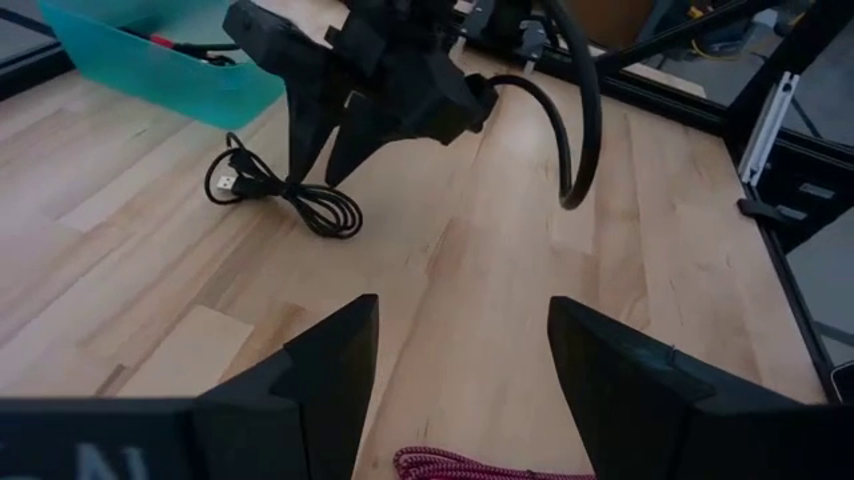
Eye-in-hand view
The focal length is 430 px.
Getting the fingertips onto the teal bin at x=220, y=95 requires moving 19.3 cm to the left, 5.0 cm up and 29.8 cm forward.
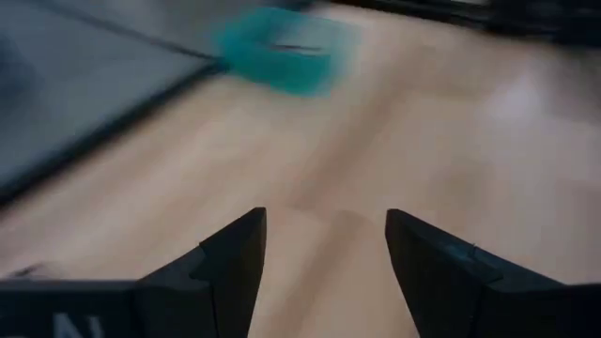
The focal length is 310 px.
Getting the fingertips onto the teal bin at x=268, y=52 requires moving 5.8 cm to the left, 6.8 cm up and 34.3 cm forward.
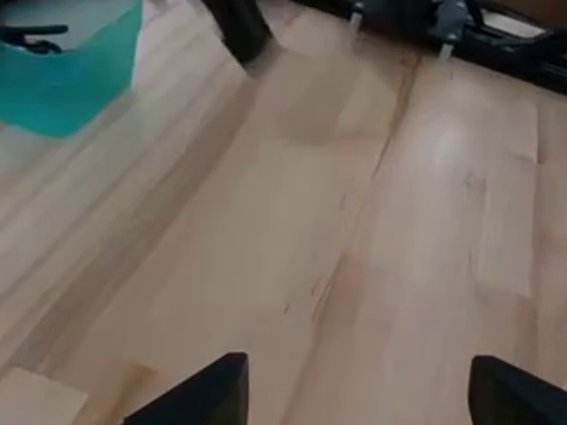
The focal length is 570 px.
Getting the fingertips onto the teal bin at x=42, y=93 requires moving 19.3 cm to the left, 5.0 cm up and 29.7 cm forward.
